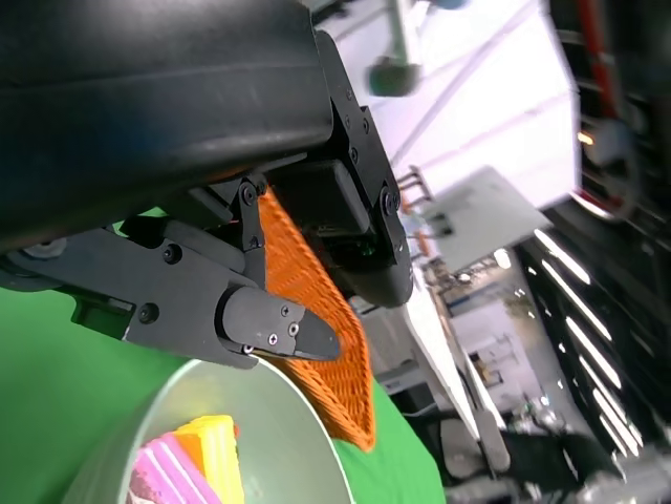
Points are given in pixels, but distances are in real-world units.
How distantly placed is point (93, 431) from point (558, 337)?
18.899ft

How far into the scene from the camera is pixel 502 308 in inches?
206.17

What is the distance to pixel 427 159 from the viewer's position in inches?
80.19

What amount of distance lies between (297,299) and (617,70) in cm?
396.7

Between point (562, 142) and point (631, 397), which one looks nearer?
point (562, 142)

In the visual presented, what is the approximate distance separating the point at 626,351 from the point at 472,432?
4617 mm

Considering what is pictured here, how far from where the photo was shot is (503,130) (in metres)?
2.006

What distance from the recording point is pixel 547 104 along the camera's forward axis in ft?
6.401

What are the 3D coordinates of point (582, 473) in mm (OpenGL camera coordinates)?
(1046, -957, -1772)

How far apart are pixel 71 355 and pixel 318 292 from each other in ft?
0.981

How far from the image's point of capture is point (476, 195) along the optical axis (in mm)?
1567

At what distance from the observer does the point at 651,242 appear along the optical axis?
377.9 centimetres

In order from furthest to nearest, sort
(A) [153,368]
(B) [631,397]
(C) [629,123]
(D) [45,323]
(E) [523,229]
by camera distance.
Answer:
(B) [631,397]
(C) [629,123]
(E) [523,229]
(A) [153,368]
(D) [45,323]

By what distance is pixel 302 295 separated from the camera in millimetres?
514

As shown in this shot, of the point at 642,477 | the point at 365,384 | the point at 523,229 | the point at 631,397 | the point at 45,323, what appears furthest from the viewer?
the point at 631,397

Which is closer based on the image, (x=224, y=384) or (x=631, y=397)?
(x=224, y=384)

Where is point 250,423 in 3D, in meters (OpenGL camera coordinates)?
(-0.068, -0.124, -0.299)

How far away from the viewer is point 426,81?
182.6cm

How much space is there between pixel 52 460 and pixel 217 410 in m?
0.094

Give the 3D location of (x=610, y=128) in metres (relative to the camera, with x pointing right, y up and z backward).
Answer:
(2.436, 1.130, -3.693)

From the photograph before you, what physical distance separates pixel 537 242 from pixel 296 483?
5383 mm

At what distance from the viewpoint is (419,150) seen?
6.579 feet

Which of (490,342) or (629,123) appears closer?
(629,123)
